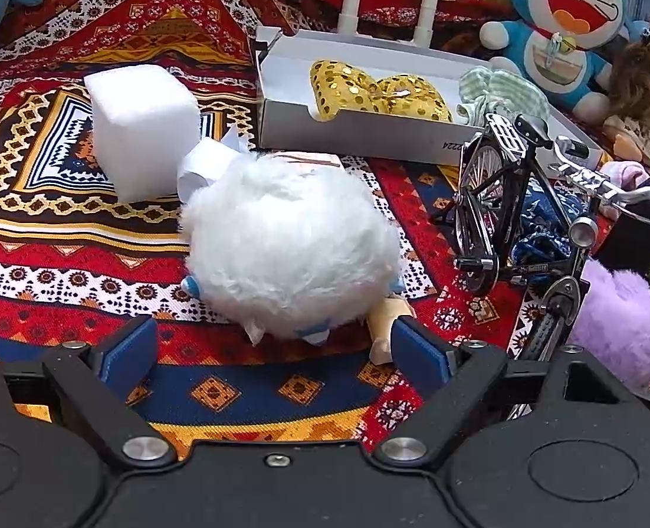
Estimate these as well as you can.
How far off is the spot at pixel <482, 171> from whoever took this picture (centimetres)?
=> 21.0 cm.
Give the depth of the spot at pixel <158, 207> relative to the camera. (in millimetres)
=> 219 mm.
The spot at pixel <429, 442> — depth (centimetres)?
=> 6.6 cm.
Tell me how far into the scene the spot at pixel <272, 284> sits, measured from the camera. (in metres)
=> 0.155 m.
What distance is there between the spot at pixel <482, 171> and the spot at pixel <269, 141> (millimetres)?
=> 138 mm.
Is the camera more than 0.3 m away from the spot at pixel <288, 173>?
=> No.
